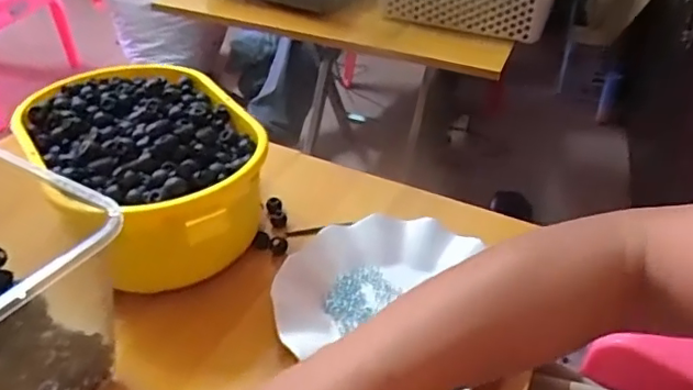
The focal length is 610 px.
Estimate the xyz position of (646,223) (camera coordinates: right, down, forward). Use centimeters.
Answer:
(18.2, 1.8, 36.3)

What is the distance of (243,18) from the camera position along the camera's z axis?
1.004 m

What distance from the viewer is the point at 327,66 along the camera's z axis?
4.496ft

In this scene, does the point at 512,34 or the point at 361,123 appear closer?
the point at 512,34

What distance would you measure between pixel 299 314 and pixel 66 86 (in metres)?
0.307

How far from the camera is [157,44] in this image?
1781 millimetres

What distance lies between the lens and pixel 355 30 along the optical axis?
97.8 centimetres

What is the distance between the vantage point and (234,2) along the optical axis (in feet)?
3.402

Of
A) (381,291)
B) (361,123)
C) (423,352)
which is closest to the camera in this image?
(423,352)

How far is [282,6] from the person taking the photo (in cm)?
101.4

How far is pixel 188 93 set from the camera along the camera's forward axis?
0.583 m

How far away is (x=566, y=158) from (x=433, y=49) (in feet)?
3.132

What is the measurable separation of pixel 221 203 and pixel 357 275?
13.5 cm

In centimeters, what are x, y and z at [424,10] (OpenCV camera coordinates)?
(12.8, -30.1, 97.7)

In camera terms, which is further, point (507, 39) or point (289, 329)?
point (507, 39)

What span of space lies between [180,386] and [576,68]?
5.345 ft

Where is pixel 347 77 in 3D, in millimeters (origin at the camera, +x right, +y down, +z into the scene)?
(6, -390, 2017)

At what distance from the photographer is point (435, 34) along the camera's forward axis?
0.975 metres

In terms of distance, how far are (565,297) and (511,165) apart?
1437 millimetres

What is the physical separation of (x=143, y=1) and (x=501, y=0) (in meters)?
1.142

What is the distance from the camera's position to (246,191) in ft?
1.517

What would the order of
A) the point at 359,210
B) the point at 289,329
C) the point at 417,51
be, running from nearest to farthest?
the point at 289,329 < the point at 359,210 < the point at 417,51

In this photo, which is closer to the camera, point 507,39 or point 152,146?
point 152,146
